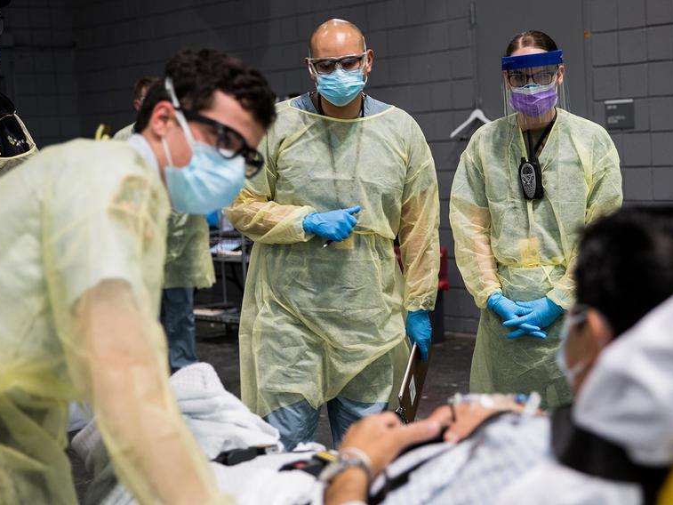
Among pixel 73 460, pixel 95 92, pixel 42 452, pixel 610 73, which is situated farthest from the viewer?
pixel 95 92

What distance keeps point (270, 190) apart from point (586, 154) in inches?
39.5

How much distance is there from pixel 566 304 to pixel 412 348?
0.57 m

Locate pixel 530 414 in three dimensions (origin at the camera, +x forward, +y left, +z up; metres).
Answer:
(1.51, -0.32, -0.27)

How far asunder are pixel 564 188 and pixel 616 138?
7.69 feet

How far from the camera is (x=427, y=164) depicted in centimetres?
304

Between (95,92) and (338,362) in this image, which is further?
(95,92)

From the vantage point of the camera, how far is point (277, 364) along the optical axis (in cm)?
287

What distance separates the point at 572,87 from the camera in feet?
16.3

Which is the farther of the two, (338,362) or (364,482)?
(338,362)

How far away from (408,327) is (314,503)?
1534mm

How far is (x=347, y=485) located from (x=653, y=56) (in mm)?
3882

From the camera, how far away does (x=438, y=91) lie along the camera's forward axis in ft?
18.5

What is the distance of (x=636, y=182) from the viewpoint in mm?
4854

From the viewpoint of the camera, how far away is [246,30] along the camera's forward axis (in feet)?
21.9

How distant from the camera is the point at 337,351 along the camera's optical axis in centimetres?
289

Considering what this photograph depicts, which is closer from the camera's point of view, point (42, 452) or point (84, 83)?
point (42, 452)

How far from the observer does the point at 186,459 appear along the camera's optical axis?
1353 mm

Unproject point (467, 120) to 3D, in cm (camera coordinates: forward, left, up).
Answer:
(548, -79, 80)

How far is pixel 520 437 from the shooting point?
1301mm

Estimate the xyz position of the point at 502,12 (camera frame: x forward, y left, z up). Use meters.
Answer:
(5.21, -0.96, 1.38)

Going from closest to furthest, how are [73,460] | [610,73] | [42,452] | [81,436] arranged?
1. [42,452]
2. [81,436]
3. [73,460]
4. [610,73]

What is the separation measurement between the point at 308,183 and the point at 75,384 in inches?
62.4
